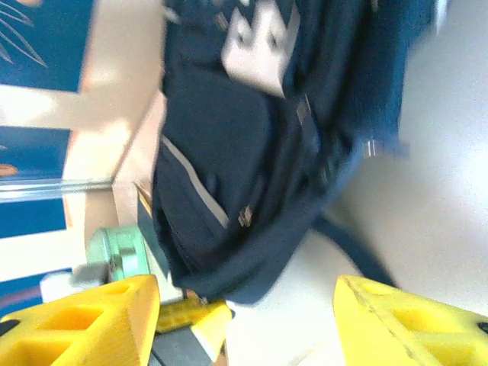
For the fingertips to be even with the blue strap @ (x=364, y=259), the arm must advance 13.3 centimeters.
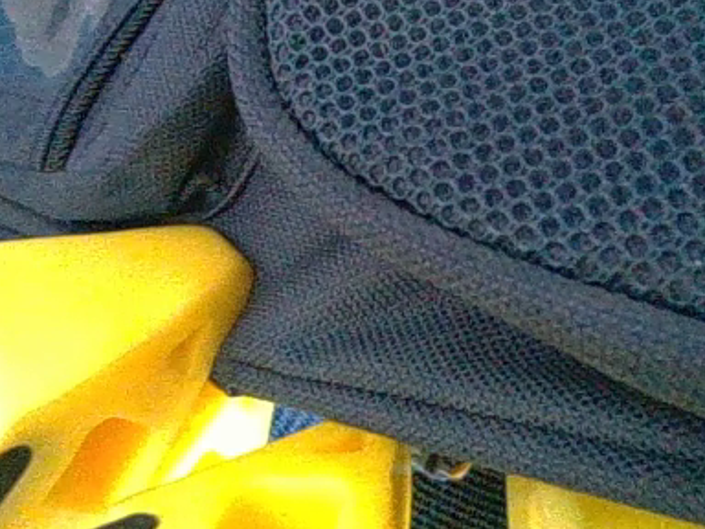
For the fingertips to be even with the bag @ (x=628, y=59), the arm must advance 0.5 centimeters.
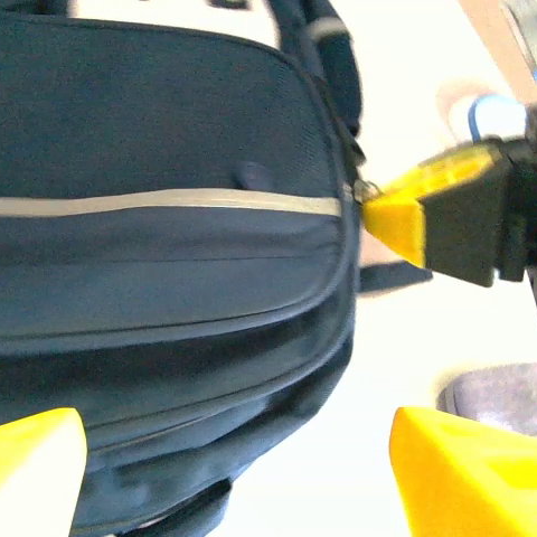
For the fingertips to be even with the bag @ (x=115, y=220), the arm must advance 8.6 centimeters.
